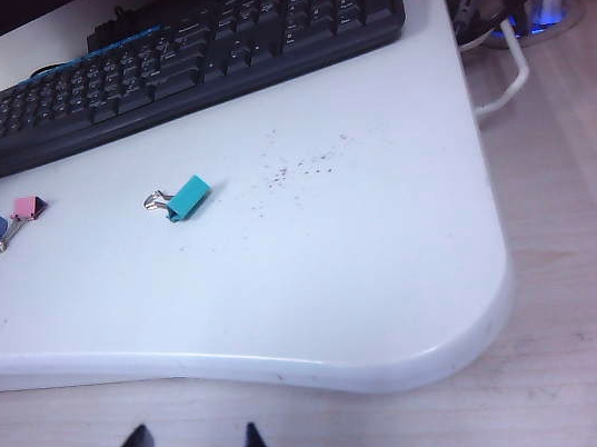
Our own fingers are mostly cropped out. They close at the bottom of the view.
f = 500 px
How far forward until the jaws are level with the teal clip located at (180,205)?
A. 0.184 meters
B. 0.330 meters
A.
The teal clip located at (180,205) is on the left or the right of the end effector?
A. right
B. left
B.
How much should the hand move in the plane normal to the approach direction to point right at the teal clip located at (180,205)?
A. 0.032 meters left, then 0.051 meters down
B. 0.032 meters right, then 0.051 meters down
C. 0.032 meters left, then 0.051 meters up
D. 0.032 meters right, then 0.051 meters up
A.
